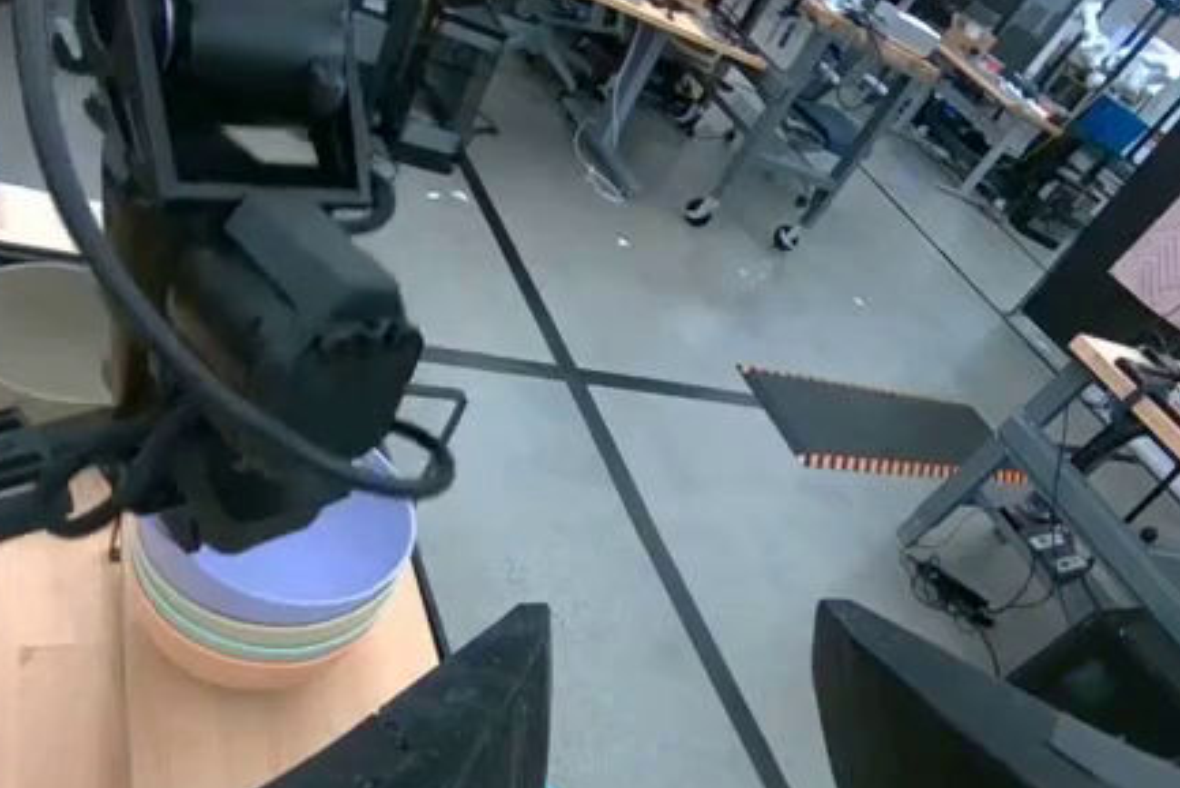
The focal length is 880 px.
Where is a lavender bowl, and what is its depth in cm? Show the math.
Pixel: (309, 576)
Opposite edges: (164, 578), (411, 549)
Size in pixels = √((411 − 164)² + (578 − 549)²) = 249 px
Actual size ≈ 12.6 cm
Depth = focal length × actual size / size in pixels = 880 × 12.6 / 249 = 44.5 cm
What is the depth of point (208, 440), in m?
0.336
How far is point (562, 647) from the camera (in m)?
1.902
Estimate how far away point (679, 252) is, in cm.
363.9
